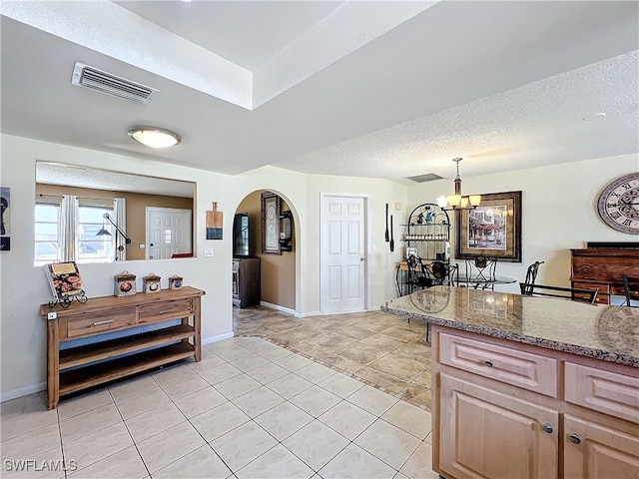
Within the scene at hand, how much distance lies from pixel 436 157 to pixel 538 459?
3349mm

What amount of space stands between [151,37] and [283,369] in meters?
2.78

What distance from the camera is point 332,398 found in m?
2.41

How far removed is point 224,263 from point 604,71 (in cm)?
388

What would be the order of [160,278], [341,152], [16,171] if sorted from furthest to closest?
1. [341,152]
2. [160,278]
3. [16,171]

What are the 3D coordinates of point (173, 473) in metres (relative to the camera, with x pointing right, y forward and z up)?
(-0.82, 1.64, -1.31)

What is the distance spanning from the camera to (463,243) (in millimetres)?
5086

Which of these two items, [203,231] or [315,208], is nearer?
[203,231]

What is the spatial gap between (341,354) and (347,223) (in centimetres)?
252

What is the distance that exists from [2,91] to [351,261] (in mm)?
4475

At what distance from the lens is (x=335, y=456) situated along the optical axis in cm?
178

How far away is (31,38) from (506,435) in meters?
2.66

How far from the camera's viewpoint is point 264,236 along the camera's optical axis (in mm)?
5629

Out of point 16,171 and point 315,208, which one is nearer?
point 16,171

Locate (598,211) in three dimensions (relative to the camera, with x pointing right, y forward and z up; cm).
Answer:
(372, 390, 38)

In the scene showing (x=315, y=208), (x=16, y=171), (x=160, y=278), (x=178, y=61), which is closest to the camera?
(x=178, y=61)

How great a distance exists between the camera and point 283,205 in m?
5.26

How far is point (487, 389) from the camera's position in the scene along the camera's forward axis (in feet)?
4.41

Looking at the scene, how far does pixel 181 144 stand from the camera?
102 inches

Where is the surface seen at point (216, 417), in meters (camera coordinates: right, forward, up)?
(-0.76, 2.16, -1.31)

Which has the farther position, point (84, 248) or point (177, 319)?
point (84, 248)

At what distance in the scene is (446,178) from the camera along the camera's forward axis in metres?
5.16

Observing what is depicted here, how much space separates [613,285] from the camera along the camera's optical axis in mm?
3443
